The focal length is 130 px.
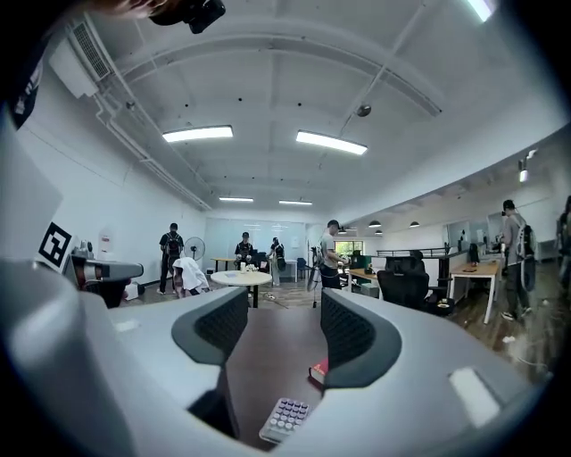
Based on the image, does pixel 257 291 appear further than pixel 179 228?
No

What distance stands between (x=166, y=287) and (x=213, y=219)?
3404 mm

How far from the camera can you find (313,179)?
4.86 m

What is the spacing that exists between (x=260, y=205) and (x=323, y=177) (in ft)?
9.47

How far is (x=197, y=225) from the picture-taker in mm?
4966

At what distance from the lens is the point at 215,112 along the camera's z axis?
2.02m

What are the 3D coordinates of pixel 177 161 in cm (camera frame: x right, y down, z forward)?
(-314.2, -184.3, 308.5)

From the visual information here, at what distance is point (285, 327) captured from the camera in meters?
0.71

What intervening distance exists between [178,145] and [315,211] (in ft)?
18.08

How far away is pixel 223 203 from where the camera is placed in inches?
220.16

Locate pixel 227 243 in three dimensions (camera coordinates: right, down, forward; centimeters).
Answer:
(-245.4, 78.7, 531.7)

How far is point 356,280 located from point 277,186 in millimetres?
4235

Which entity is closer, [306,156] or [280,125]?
[280,125]

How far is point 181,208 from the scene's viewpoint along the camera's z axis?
154.96 inches

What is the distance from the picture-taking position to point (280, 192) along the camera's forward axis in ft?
19.15

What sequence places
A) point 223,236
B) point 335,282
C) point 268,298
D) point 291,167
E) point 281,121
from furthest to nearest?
1. point 223,236
2. point 291,167
3. point 268,298
4. point 281,121
5. point 335,282

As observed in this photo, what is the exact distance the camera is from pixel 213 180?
4769mm

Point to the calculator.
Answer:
(286, 418)
